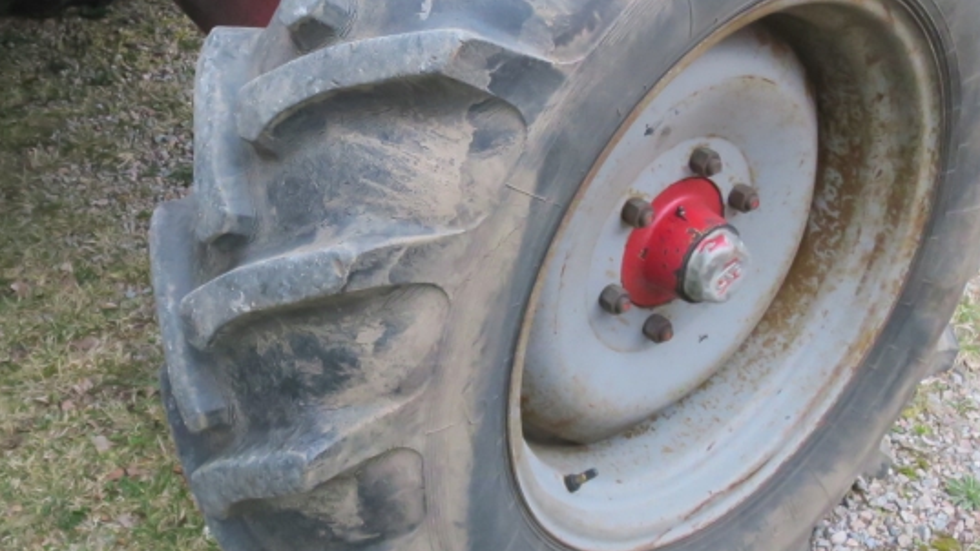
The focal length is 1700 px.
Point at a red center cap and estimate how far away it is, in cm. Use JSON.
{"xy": [683, 249], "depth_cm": 187.9}
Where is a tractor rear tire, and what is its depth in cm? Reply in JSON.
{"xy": [517, 163], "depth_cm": 155.4}
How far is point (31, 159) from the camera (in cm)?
304.7
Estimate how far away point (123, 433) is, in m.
2.386
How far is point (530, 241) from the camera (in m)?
1.596
